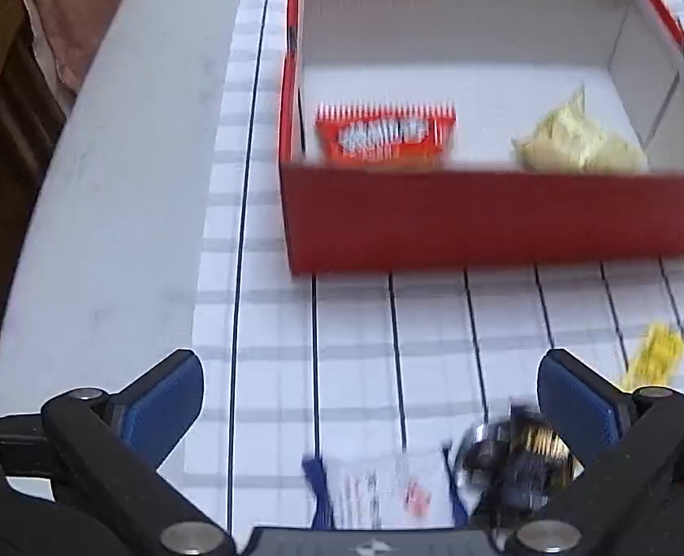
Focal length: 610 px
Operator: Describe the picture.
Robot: A gripper is held over a table with a checked cloth, where small wrapped items lie in and in front of an open red box.
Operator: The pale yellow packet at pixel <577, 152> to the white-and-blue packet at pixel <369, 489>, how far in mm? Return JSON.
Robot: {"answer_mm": 259}
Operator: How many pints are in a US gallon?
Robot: There are eight pints in a US gallon.
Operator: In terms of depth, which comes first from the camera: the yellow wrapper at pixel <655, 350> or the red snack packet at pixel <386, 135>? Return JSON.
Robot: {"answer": "yellow wrapper"}
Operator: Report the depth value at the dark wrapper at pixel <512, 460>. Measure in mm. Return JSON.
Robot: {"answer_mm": 294}
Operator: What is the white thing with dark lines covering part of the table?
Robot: A checked cloth
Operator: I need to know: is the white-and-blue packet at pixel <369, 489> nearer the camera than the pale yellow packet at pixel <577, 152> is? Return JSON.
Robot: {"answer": true}
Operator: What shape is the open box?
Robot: Rectangular
